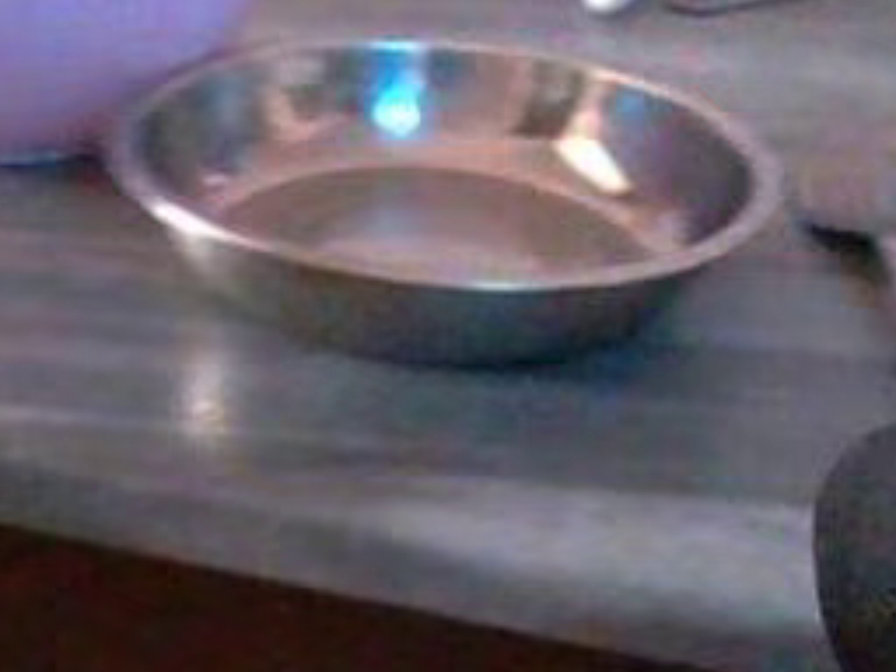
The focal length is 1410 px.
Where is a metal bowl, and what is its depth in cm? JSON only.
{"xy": [407, 201], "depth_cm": 33.5}
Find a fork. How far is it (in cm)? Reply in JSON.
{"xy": [845, 183], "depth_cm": 36.0}
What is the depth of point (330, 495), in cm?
24.4
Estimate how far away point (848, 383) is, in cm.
28.1
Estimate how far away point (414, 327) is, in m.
0.265
